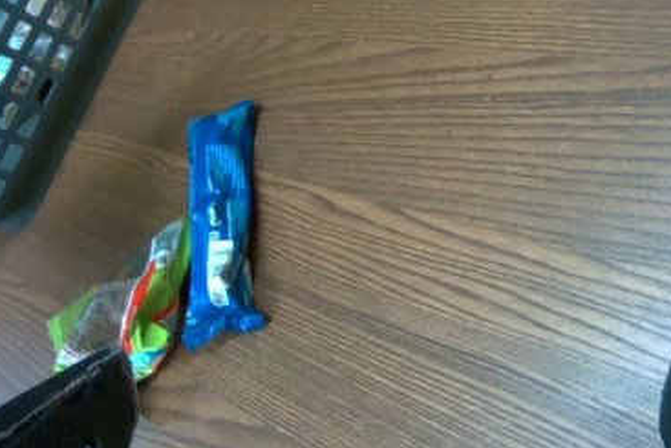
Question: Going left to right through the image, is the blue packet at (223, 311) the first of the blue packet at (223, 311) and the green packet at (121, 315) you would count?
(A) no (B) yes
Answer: (A)

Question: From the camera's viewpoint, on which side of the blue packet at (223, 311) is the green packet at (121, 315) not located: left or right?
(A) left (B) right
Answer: (B)

